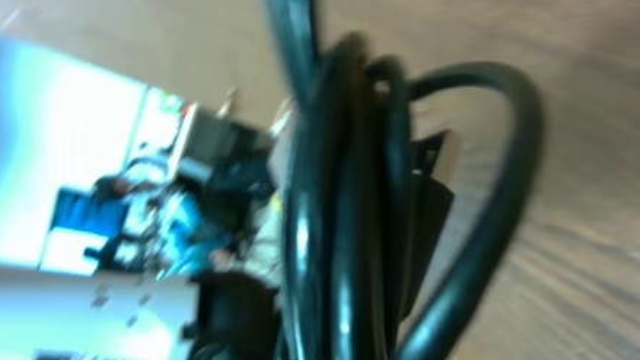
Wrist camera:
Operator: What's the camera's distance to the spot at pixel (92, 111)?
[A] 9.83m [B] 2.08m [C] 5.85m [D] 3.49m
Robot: D
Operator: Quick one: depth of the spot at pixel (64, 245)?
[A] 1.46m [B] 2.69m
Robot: B
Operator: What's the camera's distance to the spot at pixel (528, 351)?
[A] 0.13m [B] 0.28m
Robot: B
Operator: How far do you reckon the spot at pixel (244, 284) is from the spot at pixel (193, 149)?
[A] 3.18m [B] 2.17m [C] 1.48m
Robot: A
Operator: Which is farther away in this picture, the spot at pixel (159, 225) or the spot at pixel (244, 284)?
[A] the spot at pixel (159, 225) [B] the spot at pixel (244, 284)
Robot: A
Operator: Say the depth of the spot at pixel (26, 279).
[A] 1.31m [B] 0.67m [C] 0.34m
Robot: C
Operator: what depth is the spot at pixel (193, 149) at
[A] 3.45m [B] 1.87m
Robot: A
